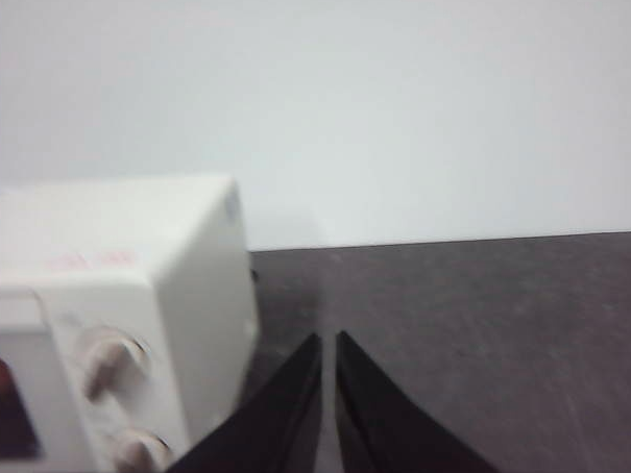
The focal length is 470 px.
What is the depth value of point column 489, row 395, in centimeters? 42.4 centimeters.
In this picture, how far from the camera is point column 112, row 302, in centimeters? 25.4 centimeters.
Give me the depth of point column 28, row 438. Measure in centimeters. 30.3 centimeters.
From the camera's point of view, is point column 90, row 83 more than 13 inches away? Yes.
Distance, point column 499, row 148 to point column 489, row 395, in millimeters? 371 millimeters.
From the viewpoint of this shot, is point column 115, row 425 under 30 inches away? Yes.
